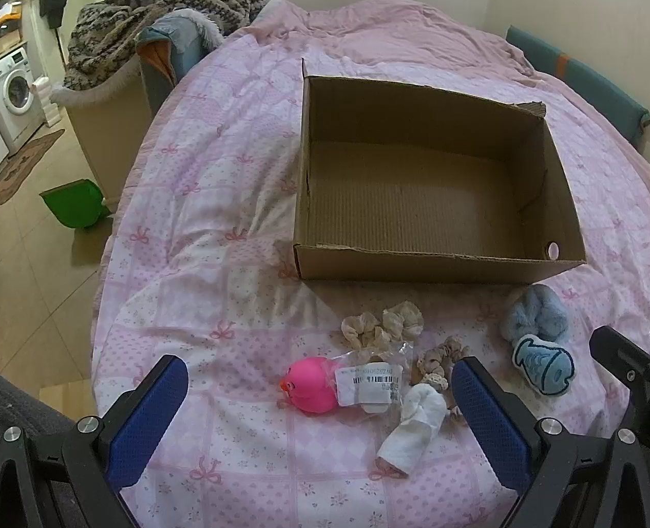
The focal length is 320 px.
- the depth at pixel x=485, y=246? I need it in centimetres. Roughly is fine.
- approx. 34 centimetres
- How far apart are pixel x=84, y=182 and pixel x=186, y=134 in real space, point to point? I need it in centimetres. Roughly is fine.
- approx. 75 centimetres
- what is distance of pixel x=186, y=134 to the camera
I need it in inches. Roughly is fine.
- approx. 16 inches
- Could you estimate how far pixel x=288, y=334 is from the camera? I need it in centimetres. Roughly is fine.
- approx. 27 centimetres
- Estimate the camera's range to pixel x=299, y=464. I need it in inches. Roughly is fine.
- approx. 8 inches
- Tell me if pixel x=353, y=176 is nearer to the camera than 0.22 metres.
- nope
